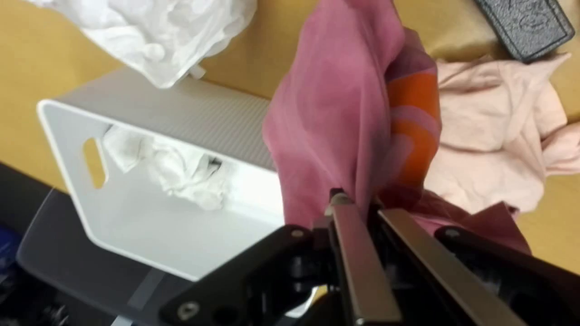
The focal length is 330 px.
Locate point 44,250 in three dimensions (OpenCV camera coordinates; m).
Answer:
(-0.588, 0.205, 0.793)

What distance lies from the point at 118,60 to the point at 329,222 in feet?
1.576

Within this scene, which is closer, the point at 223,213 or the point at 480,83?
the point at 480,83

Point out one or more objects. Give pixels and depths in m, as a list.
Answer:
- dark grey rectangular block [528, 27]: 0.320 m
- heaped peach-coloured cloth [485, 136]: 0.364 m

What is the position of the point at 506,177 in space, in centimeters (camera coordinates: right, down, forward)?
(24.5, 1.5, 37.8)

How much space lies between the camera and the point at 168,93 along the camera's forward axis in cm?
43.6

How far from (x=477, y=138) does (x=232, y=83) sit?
12.74 inches

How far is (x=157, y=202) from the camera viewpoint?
0.655m

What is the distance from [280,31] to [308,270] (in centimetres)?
35.9

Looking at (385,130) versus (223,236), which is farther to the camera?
(223,236)

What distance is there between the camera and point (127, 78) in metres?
0.449

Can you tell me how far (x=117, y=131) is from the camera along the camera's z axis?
0.505 meters

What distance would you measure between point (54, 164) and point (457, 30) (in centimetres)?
78.6

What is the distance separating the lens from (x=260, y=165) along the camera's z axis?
350 millimetres

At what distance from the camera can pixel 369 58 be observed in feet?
0.487

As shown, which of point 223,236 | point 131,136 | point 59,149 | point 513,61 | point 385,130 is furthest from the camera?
point 223,236

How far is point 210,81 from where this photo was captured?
1.603ft

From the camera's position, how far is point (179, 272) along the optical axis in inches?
21.98
